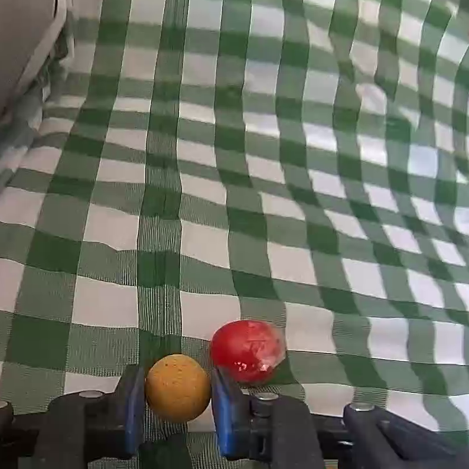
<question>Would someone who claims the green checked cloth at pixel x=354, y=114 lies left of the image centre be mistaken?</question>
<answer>Yes</answer>
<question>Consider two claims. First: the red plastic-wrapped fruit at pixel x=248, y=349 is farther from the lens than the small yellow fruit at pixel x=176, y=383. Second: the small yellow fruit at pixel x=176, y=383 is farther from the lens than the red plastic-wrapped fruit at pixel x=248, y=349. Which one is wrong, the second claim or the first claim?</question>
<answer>The second claim</answer>
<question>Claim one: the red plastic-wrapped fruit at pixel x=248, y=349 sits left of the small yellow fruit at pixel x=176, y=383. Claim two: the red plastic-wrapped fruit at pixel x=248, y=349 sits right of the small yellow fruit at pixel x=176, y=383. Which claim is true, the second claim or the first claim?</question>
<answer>The second claim</answer>
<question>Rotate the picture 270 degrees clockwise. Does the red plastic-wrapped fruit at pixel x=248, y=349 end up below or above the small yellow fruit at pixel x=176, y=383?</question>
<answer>Above</answer>
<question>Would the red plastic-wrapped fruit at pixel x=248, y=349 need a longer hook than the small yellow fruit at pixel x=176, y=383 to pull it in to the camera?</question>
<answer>Yes</answer>
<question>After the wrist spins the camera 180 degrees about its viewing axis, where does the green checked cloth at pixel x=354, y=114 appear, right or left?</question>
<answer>Left</answer>
